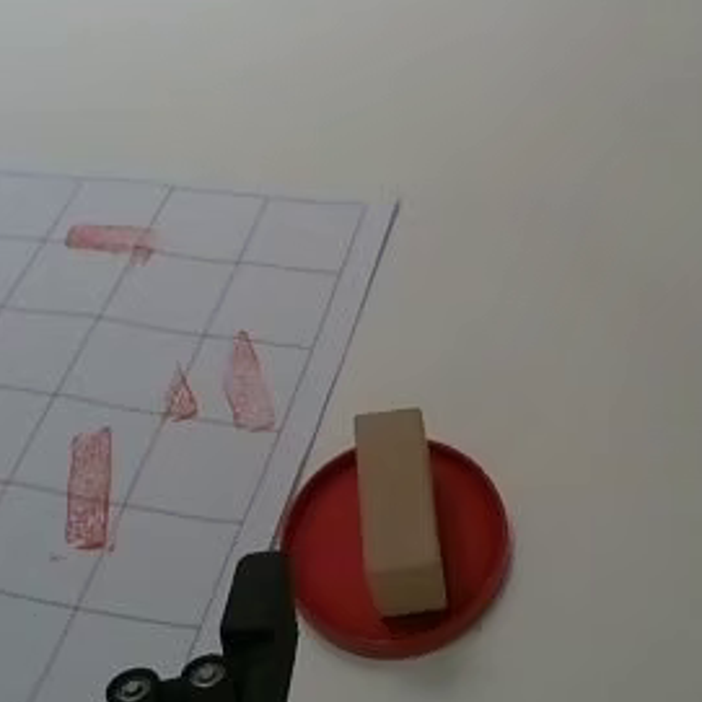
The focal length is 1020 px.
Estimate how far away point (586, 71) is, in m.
0.405
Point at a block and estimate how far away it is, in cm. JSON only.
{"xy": [392, 452], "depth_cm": 26.5}
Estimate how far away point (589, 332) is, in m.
0.335
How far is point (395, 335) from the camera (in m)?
0.340
